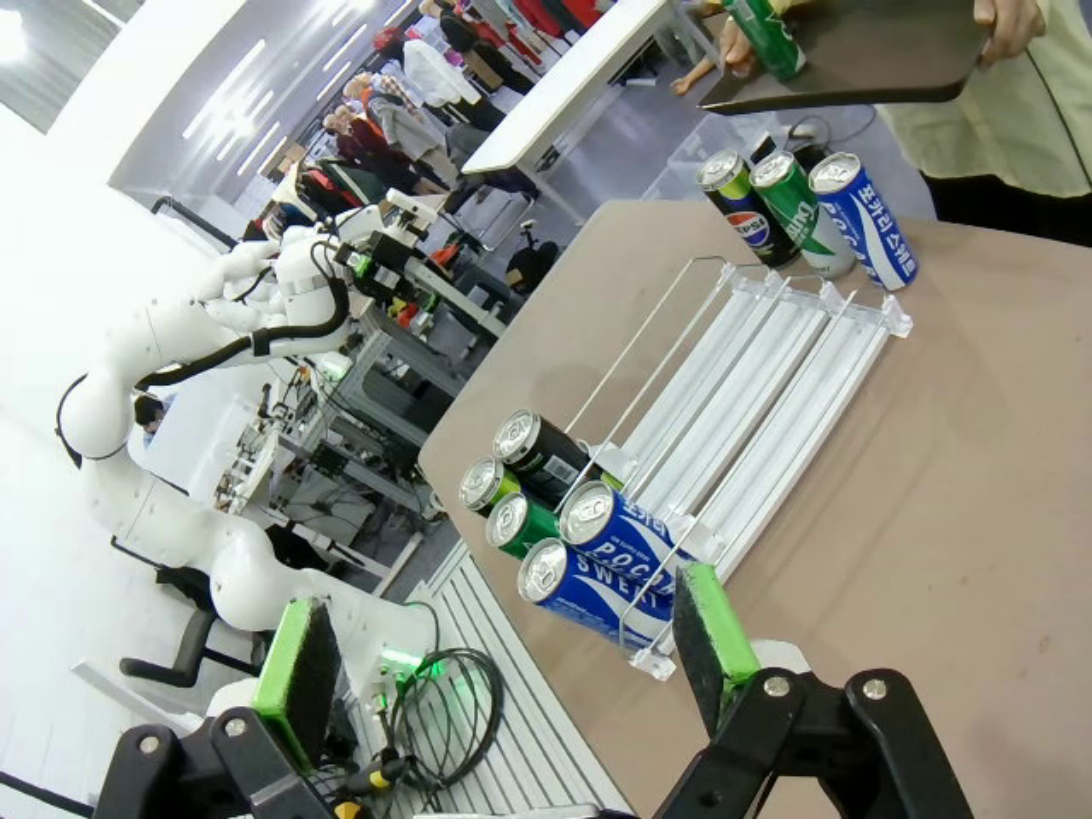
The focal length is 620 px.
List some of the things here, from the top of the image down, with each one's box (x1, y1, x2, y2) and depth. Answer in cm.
white table: [462, 0, 696, 225], 187.8 cm
clear plastic bin: [642, 113, 778, 200], 250.4 cm
blue soda can: [809, 152, 918, 290], 44.6 cm
white can rack: [566, 258, 913, 679], 57.7 cm
black soda can: [493, 410, 602, 507], 57.3 cm
blue soda can: [560, 481, 693, 594], 43.6 cm
blue soda can: [517, 537, 672, 650], 44.1 cm

